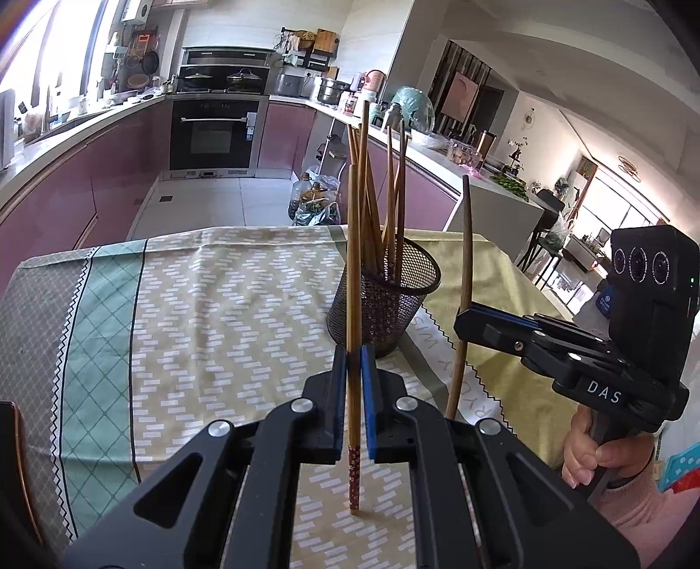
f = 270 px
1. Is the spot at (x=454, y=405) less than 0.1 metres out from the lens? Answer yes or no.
No
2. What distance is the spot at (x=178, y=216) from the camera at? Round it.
1.5 metres
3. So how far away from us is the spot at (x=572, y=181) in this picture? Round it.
4.8 metres
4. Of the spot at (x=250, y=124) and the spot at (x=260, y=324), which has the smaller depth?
The spot at (x=260, y=324)
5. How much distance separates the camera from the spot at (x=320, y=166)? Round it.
1.8 metres
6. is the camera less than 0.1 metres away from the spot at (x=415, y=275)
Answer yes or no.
No
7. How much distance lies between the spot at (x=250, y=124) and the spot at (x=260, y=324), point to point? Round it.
2.3 metres
